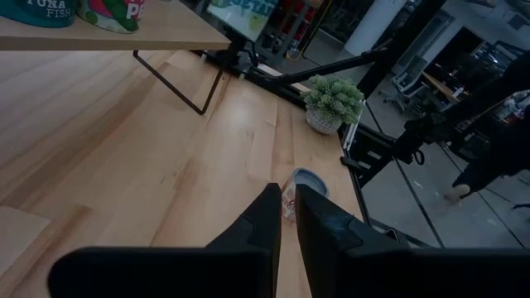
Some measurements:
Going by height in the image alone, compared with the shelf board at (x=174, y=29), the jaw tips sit lower.
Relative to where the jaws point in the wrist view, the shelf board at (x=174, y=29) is 0.086 metres up.
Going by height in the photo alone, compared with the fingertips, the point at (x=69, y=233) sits lower.
